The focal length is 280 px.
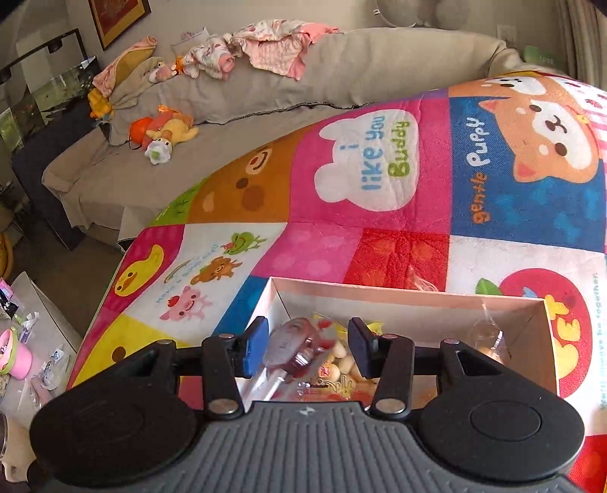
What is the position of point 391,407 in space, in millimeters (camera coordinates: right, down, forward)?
(19, 34, 56)

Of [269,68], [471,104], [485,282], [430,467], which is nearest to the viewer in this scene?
[430,467]

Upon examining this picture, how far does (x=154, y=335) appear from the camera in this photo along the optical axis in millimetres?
271

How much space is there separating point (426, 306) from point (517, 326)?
0.073 metres

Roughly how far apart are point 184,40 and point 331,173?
143.9 centimetres

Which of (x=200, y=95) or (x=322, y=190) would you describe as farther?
(x=200, y=95)

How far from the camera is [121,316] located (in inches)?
12.69

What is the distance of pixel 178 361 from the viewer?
8.0 cm

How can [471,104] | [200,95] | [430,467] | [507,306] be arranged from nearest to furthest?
[430,467], [507,306], [471,104], [200,95]

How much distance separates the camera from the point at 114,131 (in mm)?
1446

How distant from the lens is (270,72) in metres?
0.877

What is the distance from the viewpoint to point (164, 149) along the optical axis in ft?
2.955

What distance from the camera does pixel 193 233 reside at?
0.426 meters

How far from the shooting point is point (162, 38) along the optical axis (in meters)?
1.106

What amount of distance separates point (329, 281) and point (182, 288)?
18.5cm

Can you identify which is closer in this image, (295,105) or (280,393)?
(280,393)

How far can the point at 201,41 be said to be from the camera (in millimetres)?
1034

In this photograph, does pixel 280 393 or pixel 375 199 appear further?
pixel 375 199

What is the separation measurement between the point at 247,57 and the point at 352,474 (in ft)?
3.822

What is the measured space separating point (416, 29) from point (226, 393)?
1013 mm

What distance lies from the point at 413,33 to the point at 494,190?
0.746 m

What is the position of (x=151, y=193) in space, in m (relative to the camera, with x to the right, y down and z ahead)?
(-0.480, -0.197, 0.767)

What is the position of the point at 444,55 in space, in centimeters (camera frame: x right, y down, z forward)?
(41.3, -60.1, 61.0)
